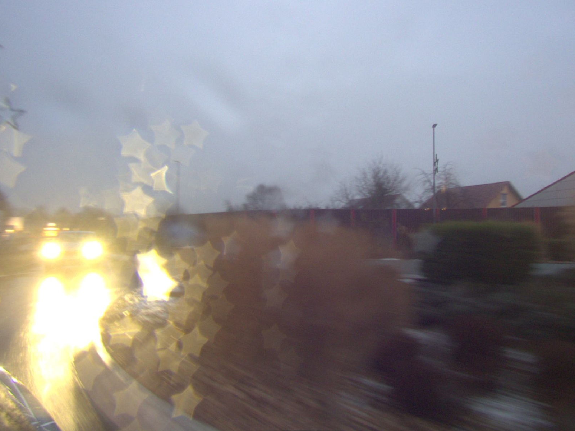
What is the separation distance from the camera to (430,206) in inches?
993

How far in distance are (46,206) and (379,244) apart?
81.9 metres

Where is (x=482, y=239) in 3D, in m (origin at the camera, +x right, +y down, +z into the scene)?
(2.93, 0.34, 5.27)

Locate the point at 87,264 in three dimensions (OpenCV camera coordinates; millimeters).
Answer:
(-8034, 1915, 14844)

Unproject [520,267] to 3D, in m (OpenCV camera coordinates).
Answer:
(3.44, 0.75, 5.13)

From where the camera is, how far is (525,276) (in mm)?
5223

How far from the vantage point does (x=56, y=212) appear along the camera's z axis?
270 ft

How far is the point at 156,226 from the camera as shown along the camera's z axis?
4488 centimetres

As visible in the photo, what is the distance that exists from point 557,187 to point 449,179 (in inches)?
435

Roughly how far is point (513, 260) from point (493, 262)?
10.6 inches

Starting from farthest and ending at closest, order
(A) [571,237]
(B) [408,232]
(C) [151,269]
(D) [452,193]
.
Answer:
(D) [452,193]
(B) [408,232]
(C) [151,269]
(A) [571,237]

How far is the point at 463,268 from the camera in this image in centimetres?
539

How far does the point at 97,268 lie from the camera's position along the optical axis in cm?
1541

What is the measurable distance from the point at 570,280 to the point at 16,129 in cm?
1773

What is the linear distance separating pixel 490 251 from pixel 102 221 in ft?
107

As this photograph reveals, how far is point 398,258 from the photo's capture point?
3.75 meters

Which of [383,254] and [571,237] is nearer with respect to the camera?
[383,254]

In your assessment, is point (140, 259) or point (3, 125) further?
point (140, 259)

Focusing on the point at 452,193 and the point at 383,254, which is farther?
the point at 452,193

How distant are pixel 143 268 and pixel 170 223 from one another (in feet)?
68.5

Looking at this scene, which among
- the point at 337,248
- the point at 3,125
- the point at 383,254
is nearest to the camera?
the point at 337,248

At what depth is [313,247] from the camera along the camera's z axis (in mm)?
3390

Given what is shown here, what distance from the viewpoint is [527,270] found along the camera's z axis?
5.13 m
